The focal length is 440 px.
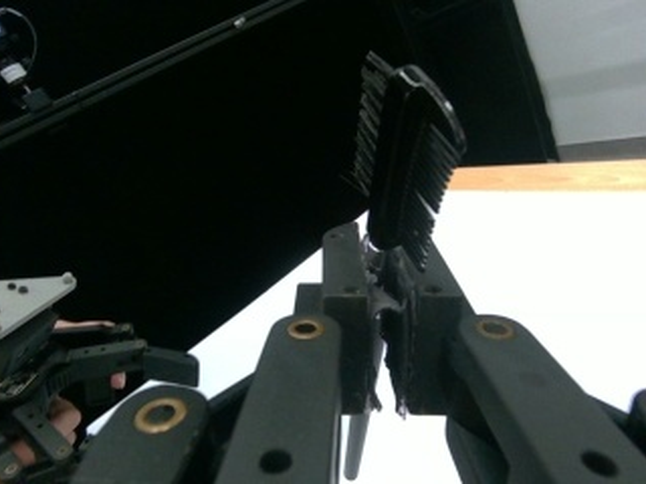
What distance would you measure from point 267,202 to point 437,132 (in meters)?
1.256

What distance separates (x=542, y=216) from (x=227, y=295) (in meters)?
1.013

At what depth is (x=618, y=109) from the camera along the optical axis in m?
1.520

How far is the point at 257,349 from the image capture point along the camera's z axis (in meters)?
0.461

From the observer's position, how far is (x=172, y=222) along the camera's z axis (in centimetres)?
117.8

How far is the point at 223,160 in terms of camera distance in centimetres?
122.2

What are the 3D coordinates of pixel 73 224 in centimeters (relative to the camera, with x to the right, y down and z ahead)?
(-59.5, -4.1, 105.6)

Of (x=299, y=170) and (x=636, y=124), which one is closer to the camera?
(x=299, y=170)

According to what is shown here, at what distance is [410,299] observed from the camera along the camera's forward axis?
3.16 inches

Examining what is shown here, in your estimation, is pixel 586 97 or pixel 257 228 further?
pixel 586 97

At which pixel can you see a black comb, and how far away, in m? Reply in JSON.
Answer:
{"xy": [406, 152], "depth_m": 0.078}

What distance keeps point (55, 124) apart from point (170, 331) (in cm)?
58.9

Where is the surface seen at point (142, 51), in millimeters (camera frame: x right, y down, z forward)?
(-444, -470, 1083)

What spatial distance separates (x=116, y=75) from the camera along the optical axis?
1.030 m

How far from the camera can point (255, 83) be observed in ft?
4.047

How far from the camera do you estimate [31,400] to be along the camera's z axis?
264 mm

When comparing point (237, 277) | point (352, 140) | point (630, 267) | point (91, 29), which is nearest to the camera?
point (630, 267)

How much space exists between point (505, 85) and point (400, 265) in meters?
1.365
